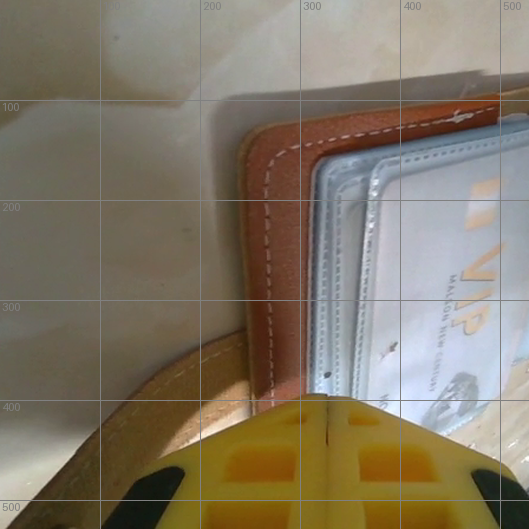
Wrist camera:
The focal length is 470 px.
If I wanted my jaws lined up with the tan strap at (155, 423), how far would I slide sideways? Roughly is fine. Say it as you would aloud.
left three centimetres
